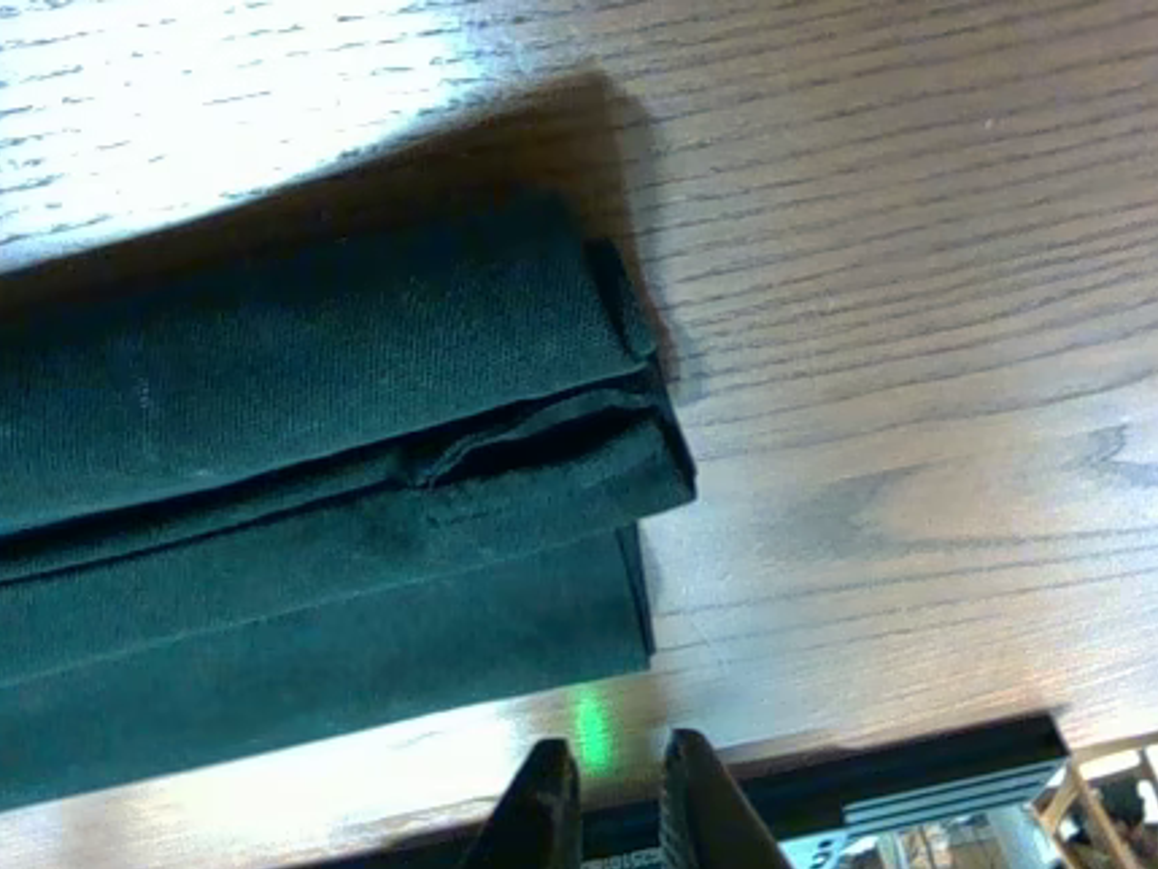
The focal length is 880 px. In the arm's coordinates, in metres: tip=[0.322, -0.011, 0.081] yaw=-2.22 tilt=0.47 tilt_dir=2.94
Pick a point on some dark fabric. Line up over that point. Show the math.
Dark fabric: at (98, 578)
Going straight down, the gripper lands at: (525, 385)
Gap right in the image ≈ -0.085 m
Gap up in the image ≈ -0.043 m
Image right, in the arm's axes = (cos(yaw), sin(yaw)) = (cos(-2.22), sin(-2.22)) = (-0.605, -0.797)
Image up, in the arm's axes = (-sin(yaw), cos(yaw)) = (0.797, -0.605)
Move = gap right · image right + gap up · image up = -0.085 · (-0.605, -0.797) + (-0.043) · (0.797, -0.605) = (0.017, 0.094) m
Goal = tip + move = (0.322, -0.011) + (0.017, 0.094) = (0.339, 0.083) m
Length of the move = √(0.017² + 0.094²) = 0.096 m
Lined up to begin with (within 0.02 m)? 0.096 ≥ 0.02, so no
